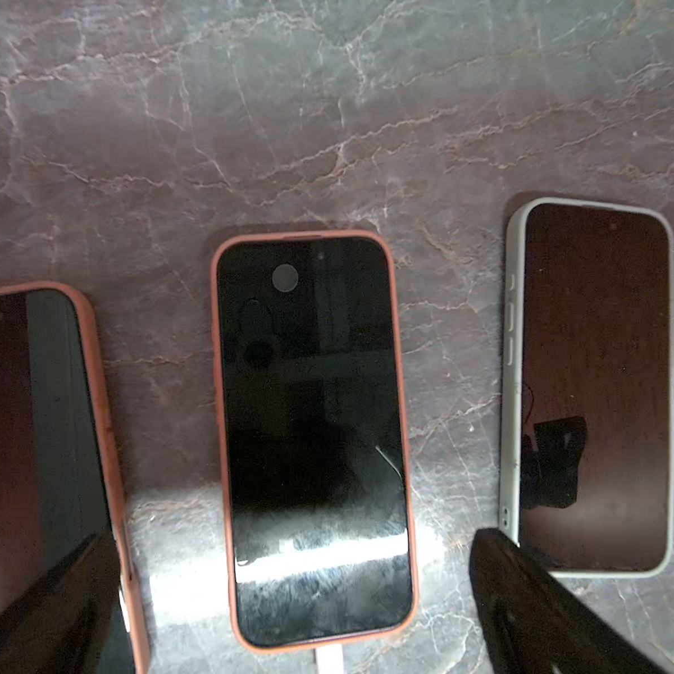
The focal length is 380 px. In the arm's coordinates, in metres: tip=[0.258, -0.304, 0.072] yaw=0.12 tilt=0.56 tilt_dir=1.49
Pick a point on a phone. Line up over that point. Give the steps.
Phone: pixel (311, 413)
Where the gripper would land: (277, 483)
Error right in the picture ≈ 0.013 m
Error up in the picture ≈ 0.026 m
Picture right, in the arm's axes = (cos(yaw), sin(yaw)) = (cos(0.12), sin(0.12)) = (0.993, 0.120)
Picture up, in the arm's axes = (-sin(yaw), cos(yaw)) = (-0.120, 0.993)
Move = error right × picture right + error up × picture up = 0.013 × (0.993, 0.120) + 0.026 × (-0.120, 0.993) = (0.010, 0.027) m
Target = tip + move = (0.258, -0.304) + (0.010, 0.027) = (0.268, -0.277) m
Distance to move = √(0.010² + 0.027²) = 0.029 m
Lined up to begin with (within 0.02 m)? 0.029 ≥ 0.02, so no
